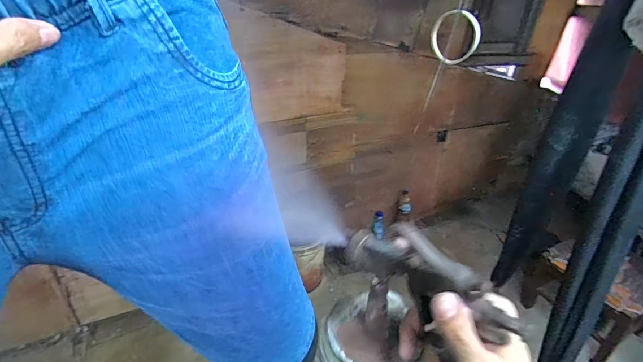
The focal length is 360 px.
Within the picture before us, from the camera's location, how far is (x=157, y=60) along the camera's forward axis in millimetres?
285

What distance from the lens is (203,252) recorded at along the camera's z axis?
1.270 feet

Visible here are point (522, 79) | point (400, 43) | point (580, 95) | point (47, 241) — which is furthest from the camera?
point (522, 79)

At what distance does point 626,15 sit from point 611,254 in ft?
1.621

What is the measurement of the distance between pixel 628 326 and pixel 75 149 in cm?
206.9

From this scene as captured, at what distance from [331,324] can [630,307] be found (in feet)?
5.951

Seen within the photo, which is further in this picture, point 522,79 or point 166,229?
point 522,79

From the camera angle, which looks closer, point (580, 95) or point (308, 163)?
point (580, 95)

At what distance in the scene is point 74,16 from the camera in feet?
0.832

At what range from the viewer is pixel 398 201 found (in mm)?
2414

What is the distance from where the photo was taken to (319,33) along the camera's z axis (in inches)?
65.25

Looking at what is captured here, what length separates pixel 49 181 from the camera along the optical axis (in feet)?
0.966

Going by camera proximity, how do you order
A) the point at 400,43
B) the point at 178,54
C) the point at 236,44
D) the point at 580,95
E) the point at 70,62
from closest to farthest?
the point at 70,62, the point at 178,54, the point at 580,95, the point at 236,44, the point at 400,43

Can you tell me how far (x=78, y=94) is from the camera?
26.8 cm

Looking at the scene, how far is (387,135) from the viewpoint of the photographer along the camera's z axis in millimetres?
2302

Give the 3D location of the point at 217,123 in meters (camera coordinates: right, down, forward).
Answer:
(-0.095, -0.053, 0.341)

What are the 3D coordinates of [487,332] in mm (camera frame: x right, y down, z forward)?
(113, 103, 243)

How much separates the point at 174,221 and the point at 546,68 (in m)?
2.797

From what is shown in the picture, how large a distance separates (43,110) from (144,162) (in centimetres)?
7.4

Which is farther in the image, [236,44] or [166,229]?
[236,44]

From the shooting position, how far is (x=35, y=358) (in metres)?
1.633

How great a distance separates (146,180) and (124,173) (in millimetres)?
17

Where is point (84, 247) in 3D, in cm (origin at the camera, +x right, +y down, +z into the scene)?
(-21.4, 6.0, 34.2)
